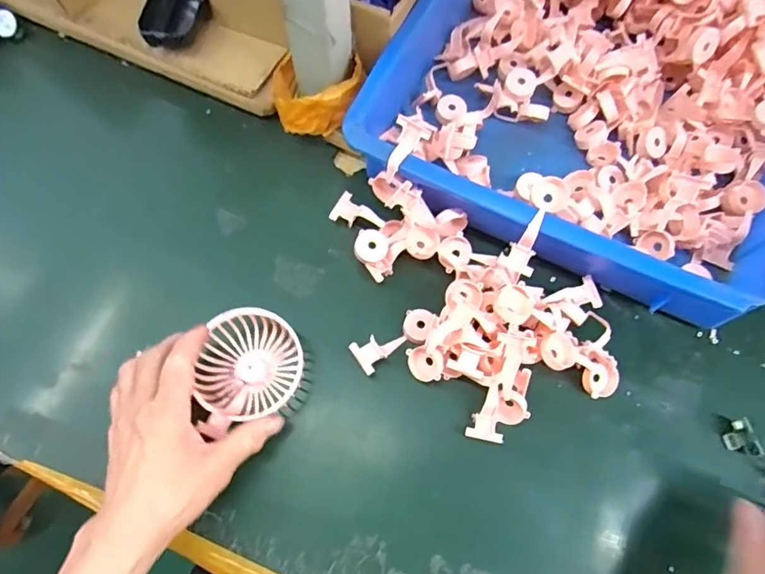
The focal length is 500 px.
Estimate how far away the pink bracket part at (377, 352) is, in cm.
42.1
